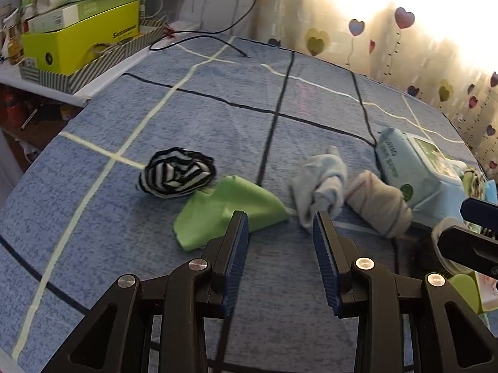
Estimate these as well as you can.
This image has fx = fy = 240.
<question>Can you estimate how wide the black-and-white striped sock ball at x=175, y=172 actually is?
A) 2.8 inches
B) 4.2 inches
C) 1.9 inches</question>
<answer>C) 1.9 inches</answer>
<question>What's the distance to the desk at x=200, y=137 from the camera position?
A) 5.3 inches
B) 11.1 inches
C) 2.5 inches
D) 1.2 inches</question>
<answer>B) 11.1 inches</answer>
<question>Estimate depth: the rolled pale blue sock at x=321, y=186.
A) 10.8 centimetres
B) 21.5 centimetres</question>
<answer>B) 21.5 centimetres</answer>
